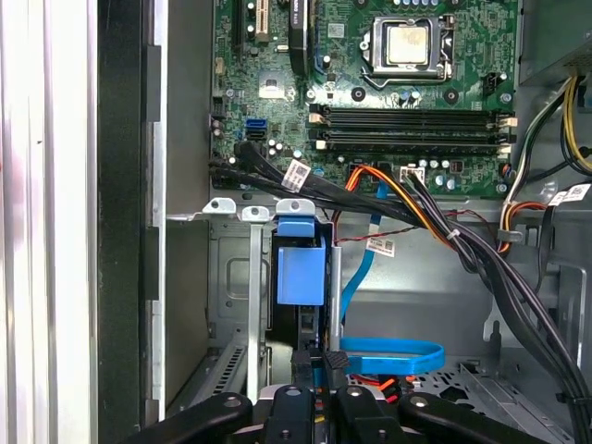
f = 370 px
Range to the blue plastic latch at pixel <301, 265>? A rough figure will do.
About 166 mm
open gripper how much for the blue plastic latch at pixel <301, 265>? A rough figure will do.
About 21 mm
